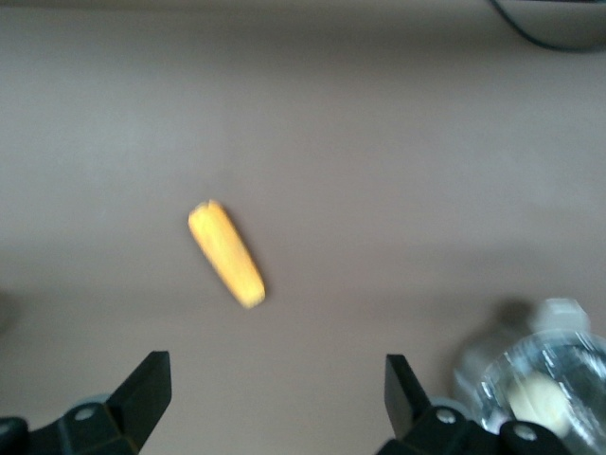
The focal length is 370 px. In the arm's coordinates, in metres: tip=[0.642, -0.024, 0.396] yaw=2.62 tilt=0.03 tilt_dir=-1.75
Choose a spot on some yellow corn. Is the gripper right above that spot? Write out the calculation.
Yellow corn: at (211, 227)
Spot straight below the gripper: (298, 246)
Gap right in the picture ≈ -0.118 m
Gap up in the picture ≈ 0.034 m
Picture right, in the arm's axes = (cos(yaw), sin(yaw)) = (cos(2.62), sin(2.62)) = (-0.867, 0.498)
Picture up, in the arm's axes = (-sin(yaw), cos(yaw)) = (-0.498, -0.867)
Move = gap right × picture right + gap up × picture up = -0.118 × (-0.867, 0.498) + 0.034 × (-0.498, -0.867) = (0.085, -0.088) m
Target = tip + move = (0.642, -0.024) + (0.085, -0.088) = (0.727, -0.112) m
Distance to move = √(0.085² + (-0.088)²) = 0.122 m
Lined up (within 0.02 m)? 0.122 ≥ 0.02, so no
